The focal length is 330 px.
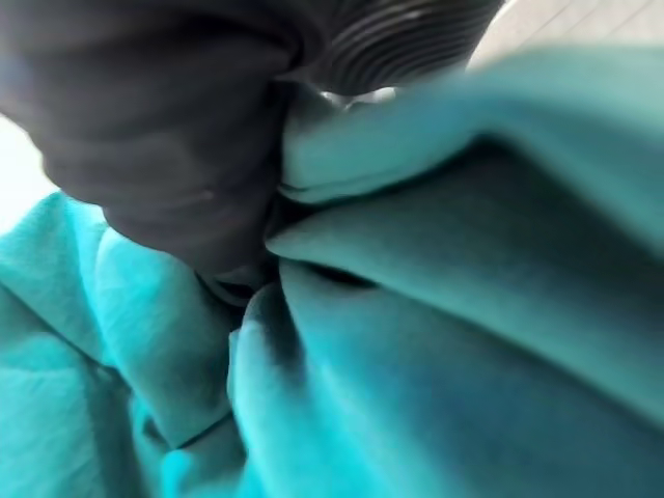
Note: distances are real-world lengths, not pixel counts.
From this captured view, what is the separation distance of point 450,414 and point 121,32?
0.310 feet

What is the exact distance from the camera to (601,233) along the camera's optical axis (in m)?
0.07

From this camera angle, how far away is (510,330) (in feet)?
0.23

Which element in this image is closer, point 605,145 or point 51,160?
point 605,145

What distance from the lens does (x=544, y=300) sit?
0.07 m

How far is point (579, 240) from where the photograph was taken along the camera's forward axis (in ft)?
0.22

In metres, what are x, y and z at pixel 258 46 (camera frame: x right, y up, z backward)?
(-0.011, 0.043, -0.065)

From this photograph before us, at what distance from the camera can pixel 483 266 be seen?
0.07m

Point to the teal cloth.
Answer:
(467,343)

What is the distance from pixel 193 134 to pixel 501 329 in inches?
3.16

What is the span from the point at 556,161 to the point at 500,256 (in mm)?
22

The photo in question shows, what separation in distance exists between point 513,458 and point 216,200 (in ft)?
0.29

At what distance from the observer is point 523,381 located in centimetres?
7.0

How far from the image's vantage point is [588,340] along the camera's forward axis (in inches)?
2.51

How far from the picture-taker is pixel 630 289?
62 mm

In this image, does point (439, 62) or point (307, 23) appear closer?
point (307, 23)

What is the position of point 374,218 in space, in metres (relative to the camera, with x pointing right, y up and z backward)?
(0.016, 0.012, -0.087)
